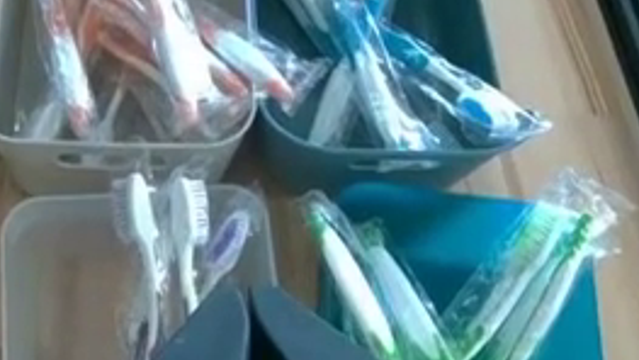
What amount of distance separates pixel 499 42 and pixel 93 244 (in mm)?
297

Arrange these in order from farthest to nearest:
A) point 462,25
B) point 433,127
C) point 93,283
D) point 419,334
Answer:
point 462,25 > point 433,127 > point 93,283 > point 419,334

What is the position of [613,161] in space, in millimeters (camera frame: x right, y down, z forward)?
(173, -11, 511)

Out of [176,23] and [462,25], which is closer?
[176,23]

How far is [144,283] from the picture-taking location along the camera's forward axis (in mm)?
349

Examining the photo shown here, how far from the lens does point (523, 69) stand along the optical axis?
52.9 cm

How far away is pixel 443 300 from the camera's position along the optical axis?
1.305 feet

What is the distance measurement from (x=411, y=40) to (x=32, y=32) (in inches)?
8.30

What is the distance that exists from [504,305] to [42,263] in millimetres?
224

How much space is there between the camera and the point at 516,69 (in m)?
0.53

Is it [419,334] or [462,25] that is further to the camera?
[462,25]

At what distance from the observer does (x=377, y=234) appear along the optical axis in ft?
1.31

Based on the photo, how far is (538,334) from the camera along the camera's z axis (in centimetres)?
37.6

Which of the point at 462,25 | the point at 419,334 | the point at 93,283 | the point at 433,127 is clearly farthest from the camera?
the point at 462,25

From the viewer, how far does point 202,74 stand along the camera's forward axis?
0.37 meters

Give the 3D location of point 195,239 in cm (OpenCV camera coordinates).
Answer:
(-5.7, 2.7, 35.0)

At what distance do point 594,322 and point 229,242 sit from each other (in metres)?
0.17

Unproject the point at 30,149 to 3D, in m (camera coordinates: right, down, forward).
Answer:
(-0.136, -0.014, 0.354)

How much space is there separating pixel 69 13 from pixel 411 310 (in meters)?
0.24

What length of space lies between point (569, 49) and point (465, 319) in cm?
23.8

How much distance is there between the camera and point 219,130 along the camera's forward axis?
373 millimetres

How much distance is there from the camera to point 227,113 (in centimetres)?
37.0

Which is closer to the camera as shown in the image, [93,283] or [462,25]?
[93,283]
